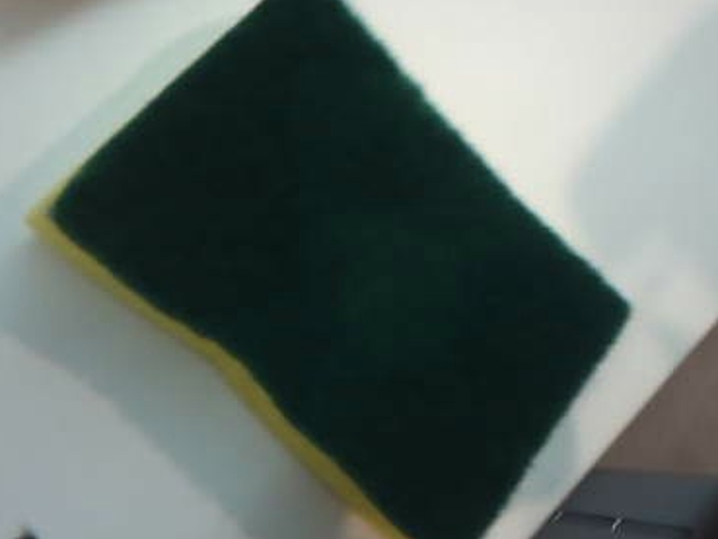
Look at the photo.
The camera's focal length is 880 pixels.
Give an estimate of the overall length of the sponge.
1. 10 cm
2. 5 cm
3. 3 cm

1. 10 cm

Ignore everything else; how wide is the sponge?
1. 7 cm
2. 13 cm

1. 7 cm

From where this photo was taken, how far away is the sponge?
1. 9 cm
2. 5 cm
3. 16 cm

3. 16 cm

